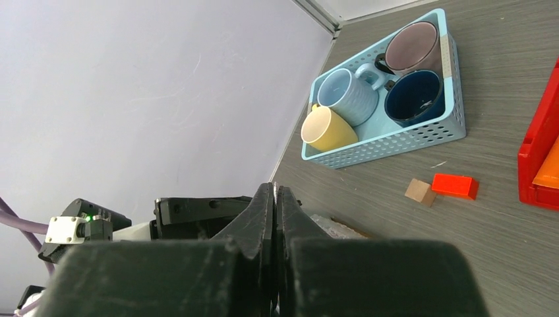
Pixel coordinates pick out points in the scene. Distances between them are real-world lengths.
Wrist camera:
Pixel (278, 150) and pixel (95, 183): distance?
19.5 in
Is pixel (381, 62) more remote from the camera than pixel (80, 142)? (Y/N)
N
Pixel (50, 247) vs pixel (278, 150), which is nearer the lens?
pixel (50, 247)
